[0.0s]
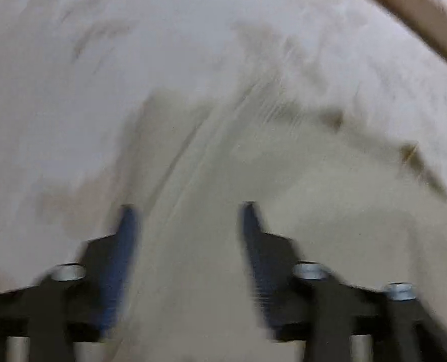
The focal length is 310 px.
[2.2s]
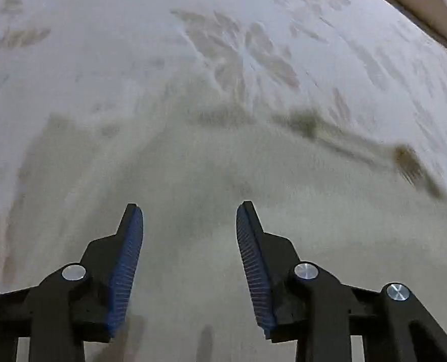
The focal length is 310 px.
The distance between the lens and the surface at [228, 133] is 25.3 cm.
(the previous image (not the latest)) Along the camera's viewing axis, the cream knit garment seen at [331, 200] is 30.3 cm out.
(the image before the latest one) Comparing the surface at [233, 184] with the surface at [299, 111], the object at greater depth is the surface at [299, 111].
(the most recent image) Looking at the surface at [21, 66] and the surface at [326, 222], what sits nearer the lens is the surface at [21, 66].
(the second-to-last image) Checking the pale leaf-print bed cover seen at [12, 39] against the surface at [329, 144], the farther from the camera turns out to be the surface at [329, 144].
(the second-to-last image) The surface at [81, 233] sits 19.9 cm from the camera.
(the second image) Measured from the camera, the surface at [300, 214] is 25.2 cm away.
